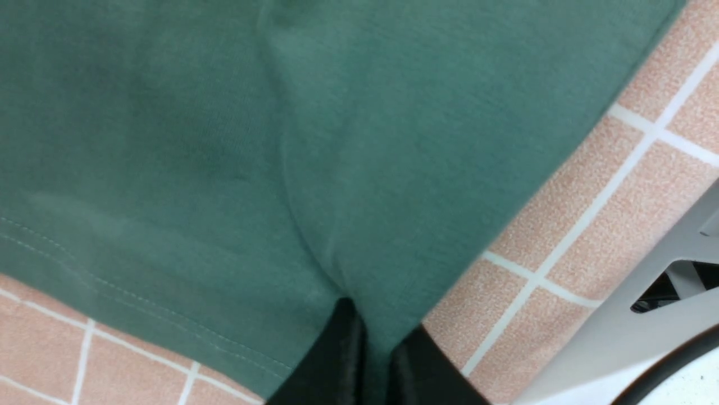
Give the range difference of the point at (x=330, y=305) relative to the point at (x=303, y=49). Answer in centimetres. Reply in plain English. 2.8 cm farther.
The point at (x=124, y=23) to the point at (x=378, y=120), how far, in centimetres? Reply in plain English. About 6.3 cm.
Distance, the point at (x=342, y=169) to the point at (x=377, y=154), in centimetres? Reply in plain English. Close to 0.9 cm.
Quick one: depth of the point at (x=574, y=34), in centimetres? Reply in plain English. It's about 10.6 cm away.
how far away is the point at (x=574, y=34) from the point at (x=330, y=305)
Answer in centimetres. Reply in plain English. Roughly 8.8 cm.
